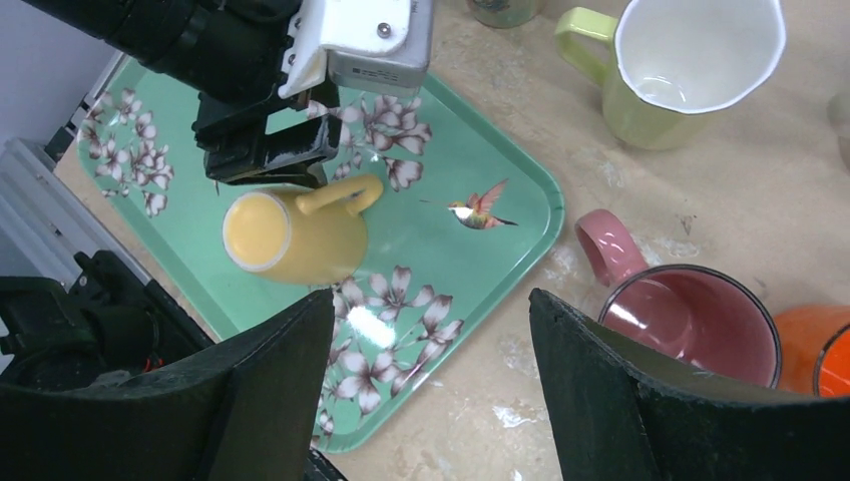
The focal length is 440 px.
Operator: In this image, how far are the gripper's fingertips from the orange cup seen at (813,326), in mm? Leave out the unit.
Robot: 252
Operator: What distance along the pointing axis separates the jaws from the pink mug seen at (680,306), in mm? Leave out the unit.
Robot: 101
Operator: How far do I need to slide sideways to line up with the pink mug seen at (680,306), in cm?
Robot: right 18.1
